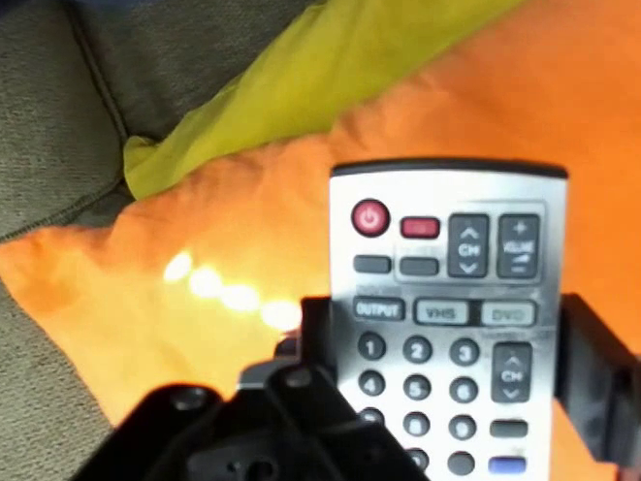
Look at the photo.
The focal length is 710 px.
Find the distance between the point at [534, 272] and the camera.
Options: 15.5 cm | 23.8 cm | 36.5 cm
15.5 cm

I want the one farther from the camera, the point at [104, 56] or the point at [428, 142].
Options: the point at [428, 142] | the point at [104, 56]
the point at [104, 56]

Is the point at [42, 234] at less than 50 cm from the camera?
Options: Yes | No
Yes

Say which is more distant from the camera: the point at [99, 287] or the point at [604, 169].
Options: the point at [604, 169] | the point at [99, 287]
the point at [99, 287]

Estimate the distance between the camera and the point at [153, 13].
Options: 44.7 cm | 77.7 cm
44.7 cm

